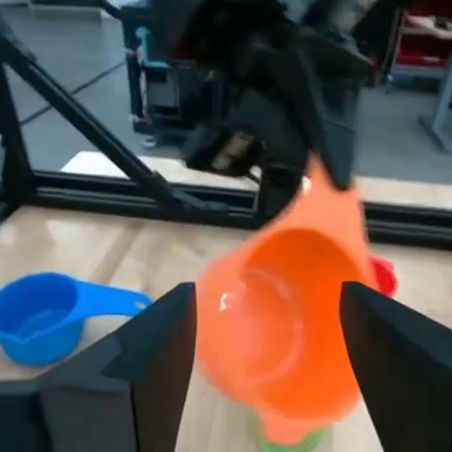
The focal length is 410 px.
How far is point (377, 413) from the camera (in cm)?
8.5
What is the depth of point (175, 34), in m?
0.21
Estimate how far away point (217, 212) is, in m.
0.53
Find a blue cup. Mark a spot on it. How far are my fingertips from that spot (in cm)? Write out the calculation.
Where the fingertips would meet: at (267, 298), depth ≈ 10.9 cm
Blue cup: at (34, 314), depth ≈ 38.5 cm
Ahead = object depth − fingertip depth = 38.5 − 10.9 = 27.6 cm
Right of the fingertips ≈ -19.4 cm
Down from the fingertips ≈ 6.3 cm
Total distance = √(ahead² + right² + down²) = √(27.6² + (-19.4)² + 6.3²) = 34.3 cm
